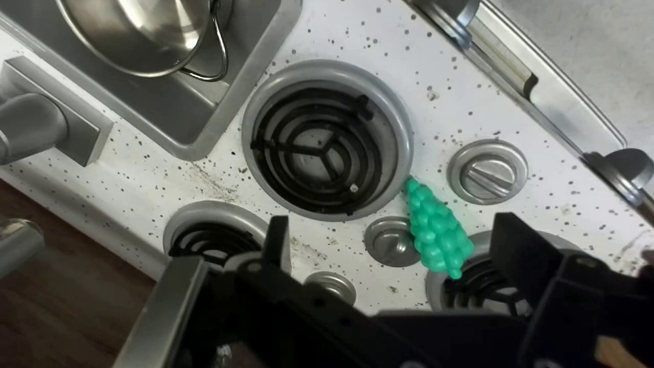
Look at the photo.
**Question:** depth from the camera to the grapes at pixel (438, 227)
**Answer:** Around 0.271 m.

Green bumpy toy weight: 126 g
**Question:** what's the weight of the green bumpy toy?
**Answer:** 126 g

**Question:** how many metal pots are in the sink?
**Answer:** just one

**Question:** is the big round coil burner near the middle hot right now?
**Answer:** Can't tell from a photo whether that burner is hot.

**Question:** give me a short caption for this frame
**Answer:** A bumpy green toy lies among the coil burners of a speckled white toy kitchen top, next to a sink with a metal pot.

